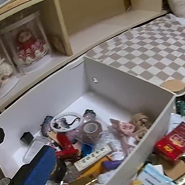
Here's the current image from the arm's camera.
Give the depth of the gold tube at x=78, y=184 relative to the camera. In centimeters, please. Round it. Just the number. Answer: 26
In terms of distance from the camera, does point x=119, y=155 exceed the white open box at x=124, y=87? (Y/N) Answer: N.
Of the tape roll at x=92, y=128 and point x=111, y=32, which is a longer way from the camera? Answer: point x=111, y=32
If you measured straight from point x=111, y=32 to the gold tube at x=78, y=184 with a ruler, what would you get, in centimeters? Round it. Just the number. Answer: 68
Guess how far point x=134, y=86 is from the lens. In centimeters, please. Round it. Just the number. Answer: 34
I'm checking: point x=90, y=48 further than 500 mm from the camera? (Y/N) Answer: Y.
